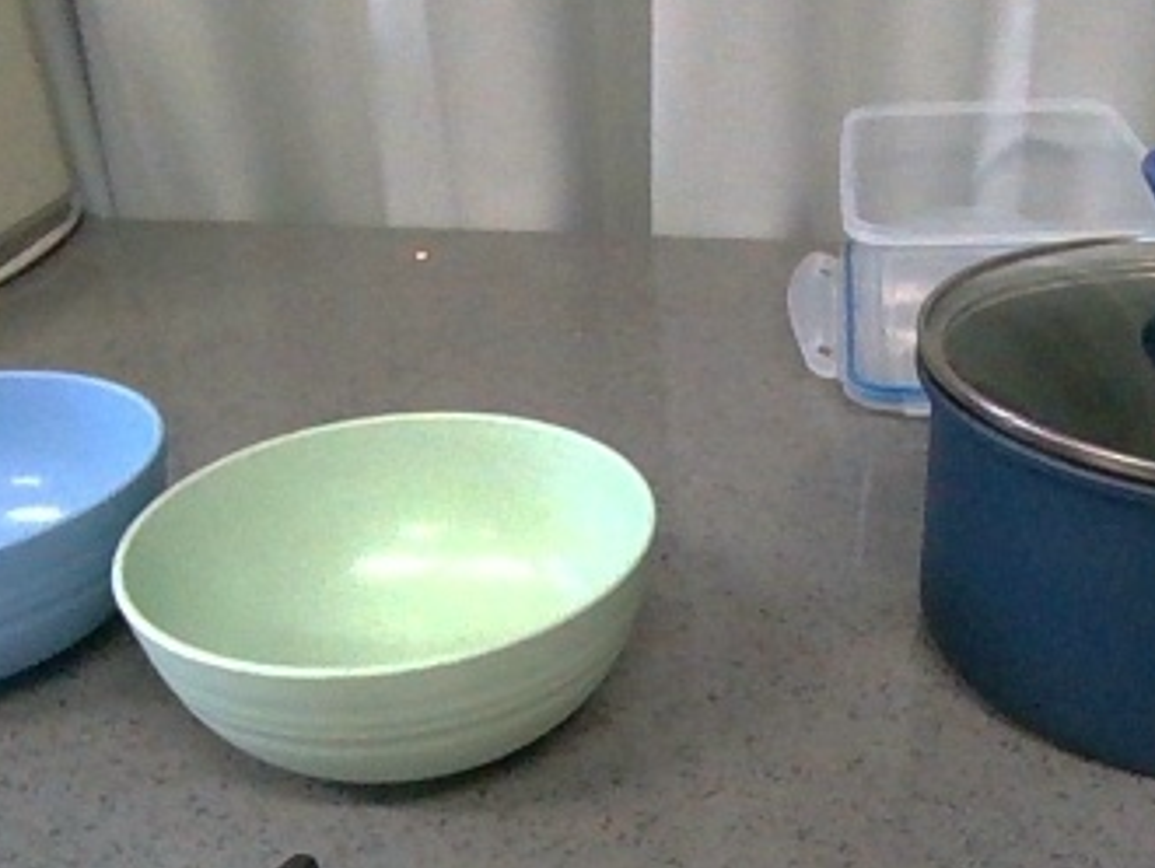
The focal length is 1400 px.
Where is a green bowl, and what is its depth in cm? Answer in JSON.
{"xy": [383, 600], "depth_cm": 40.7}
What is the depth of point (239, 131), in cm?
74.5
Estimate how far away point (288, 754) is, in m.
0.321
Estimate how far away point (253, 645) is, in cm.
37.7
